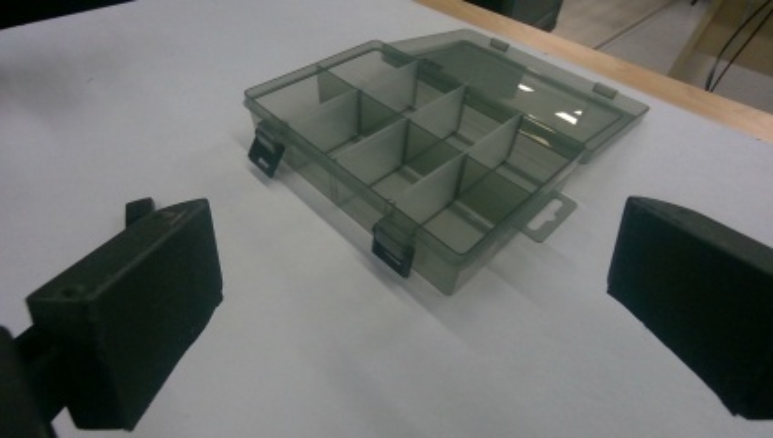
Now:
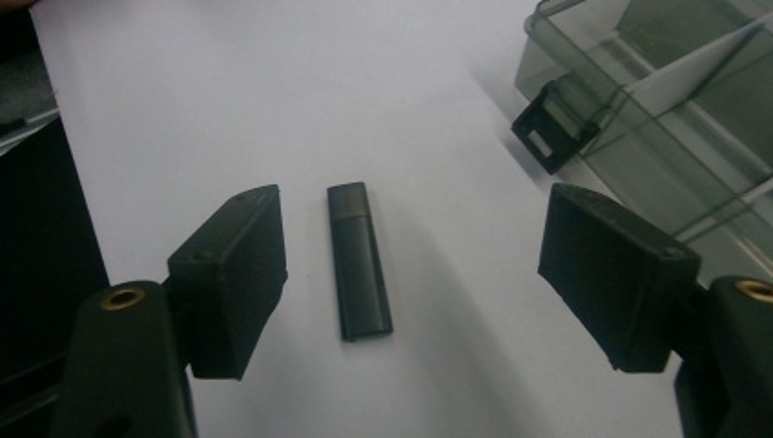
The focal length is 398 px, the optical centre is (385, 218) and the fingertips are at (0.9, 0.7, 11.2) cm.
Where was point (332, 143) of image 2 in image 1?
[134, 182]
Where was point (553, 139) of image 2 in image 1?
[267, 158]
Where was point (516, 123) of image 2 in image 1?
[249, 154]
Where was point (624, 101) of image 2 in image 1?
[287, 129]
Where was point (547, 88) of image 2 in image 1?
[257, 130]
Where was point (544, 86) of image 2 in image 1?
[255, 130]
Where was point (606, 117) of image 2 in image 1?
[281, 138]
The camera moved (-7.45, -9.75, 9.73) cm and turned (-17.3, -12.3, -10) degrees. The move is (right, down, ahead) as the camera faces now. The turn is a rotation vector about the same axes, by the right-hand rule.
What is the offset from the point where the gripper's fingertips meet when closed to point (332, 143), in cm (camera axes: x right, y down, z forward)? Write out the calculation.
Same point in image 1: (134, 182)
Lens distortion: small
Corrected for the turn = (134, 182) rotated by (17.3, 12.3, 10) degrees = (245, 28)
Parallax in y = 28 - 143 = -115 px
Pixels from centre = 28 - 218 = -190 px
Depth = (focal length × move down - pixels from centre × move ahead) / parallax = (398 × (-9.75) - (-190) × 9.73) / (-115) = (-3880.5 - (-1848.7)) / (-115) = -2031.8 / (-115) = 17.7 cm
Right of the camera = (x - centre x) × depth / focal length = (332 - 385) × 17.7 / 398 = -2.4 cm
Down from the camera = (y - centre y) × depth / focal length = (143 - 218) × 17.7 / 398 = -3.3 cm
From the fingertips = (right, down, depth) - fingertips = (-2.4, -3.3, 17.7) - (0.9, 0.7, 11.2) = (-3.3, -4.0, 6.5) cm
Is that point where the fingertips would close? no
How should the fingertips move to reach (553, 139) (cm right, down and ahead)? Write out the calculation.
Same point in image 1: (267, 158)
Lens distortion: small
Corrected for the turn = (267, 158) rotated by (17.3, 12.3, 10) degrees = (372, 16)
Parallax in x = 372 - 553 = -181 px
Pixels from centre = 372 - 385 = -13 px
Depth = (focal length × move right - pixels from centre × move ahead) / parallax = (398 × (-7.45) - (-13) × 9.73) / (-181) = (-2965.1 - (-126.49)) / (-181) = -2838.61 / (-181) = 15.7 cm
Right of the camera = (x - centre x) × depth / focal length = (553 - 385) × 15.7 / 398 = 6.6 cm
Down from the camera = (y - centre y) × depth / focal length = (139 - 218) × 15.7 / 398 = -3.1 cm
From the fingertips = (right, down, depth) - fingertips = (6.6, -3.1, 15.7) - (0.9, 0.7, 11.2) = (5.7, -3.8, 4.5) cm
Is that point where the fingertips would close? no
